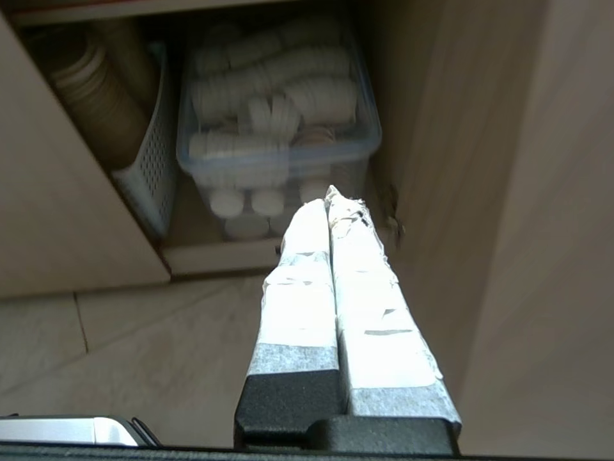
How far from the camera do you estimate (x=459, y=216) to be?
1.426 ft

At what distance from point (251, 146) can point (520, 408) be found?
0.454 m

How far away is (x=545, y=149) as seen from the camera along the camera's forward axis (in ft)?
0.933

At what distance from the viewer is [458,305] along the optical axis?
47.5cm

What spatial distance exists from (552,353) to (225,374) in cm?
52.9

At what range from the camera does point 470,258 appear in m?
0.425

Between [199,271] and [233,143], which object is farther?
[199,271]

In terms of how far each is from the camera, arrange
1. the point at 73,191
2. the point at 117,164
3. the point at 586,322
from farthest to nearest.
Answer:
the point at 117,164 → the point at 73,191 → the point at 586,322

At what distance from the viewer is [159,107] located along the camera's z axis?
68.8 cm

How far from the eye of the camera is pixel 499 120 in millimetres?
332

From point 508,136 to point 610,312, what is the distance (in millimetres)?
145

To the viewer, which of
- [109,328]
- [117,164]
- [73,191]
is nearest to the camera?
[73,191]

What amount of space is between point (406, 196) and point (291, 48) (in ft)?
1.189

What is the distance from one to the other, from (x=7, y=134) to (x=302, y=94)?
0.408 m

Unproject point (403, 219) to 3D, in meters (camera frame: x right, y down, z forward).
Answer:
(0.142, -0.017, 0.618)

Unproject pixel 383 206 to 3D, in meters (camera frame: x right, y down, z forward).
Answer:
(0.128, -0.041, 0.703)

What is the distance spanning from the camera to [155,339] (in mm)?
742

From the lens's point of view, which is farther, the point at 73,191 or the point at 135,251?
the point at 135,251

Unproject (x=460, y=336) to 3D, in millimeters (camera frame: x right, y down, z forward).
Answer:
(179, 124, 486)

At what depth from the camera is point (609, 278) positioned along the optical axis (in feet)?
0.823

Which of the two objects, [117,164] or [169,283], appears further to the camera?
[169,283]

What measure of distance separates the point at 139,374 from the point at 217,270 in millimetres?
225

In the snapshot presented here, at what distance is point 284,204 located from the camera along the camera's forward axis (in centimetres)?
68.4
